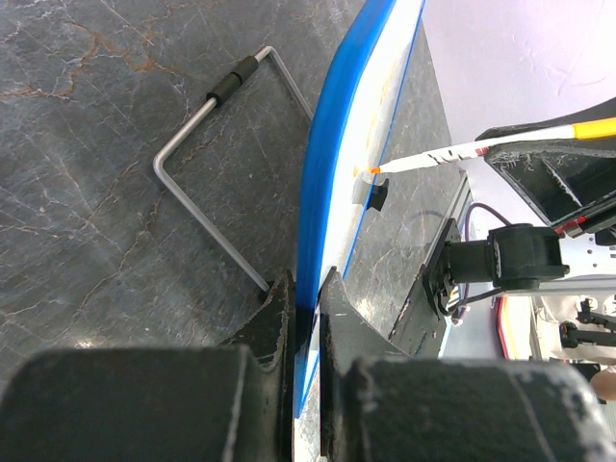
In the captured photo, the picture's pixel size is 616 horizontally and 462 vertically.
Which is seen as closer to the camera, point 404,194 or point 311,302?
point 311,302

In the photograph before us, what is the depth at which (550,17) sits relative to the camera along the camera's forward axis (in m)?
0.62

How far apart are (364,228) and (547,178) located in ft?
0.56

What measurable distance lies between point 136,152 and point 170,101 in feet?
0.13

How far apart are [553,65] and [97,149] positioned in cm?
74.1

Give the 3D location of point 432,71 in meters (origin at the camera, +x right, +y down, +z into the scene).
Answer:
(0.218, -0.294, 0.689)

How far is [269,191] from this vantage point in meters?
0.27

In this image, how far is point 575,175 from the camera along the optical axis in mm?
247

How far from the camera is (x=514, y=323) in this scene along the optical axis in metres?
0.94

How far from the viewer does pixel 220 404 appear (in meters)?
0.03

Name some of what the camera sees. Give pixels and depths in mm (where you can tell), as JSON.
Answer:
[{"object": "bent wire leg", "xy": [234, 79]}, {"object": "marker", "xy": [481, 145], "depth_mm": 241}]

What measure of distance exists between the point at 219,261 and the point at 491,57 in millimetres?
676

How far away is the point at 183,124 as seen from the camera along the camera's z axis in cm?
21.1

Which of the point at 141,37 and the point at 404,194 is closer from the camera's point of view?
the point at 141,37

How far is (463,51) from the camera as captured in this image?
68.8 centimetres

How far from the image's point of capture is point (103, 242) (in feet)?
0.55

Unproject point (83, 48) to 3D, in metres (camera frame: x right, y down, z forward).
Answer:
(-0.105, -0.083, 0.169)

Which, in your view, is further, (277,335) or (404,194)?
(404,194)
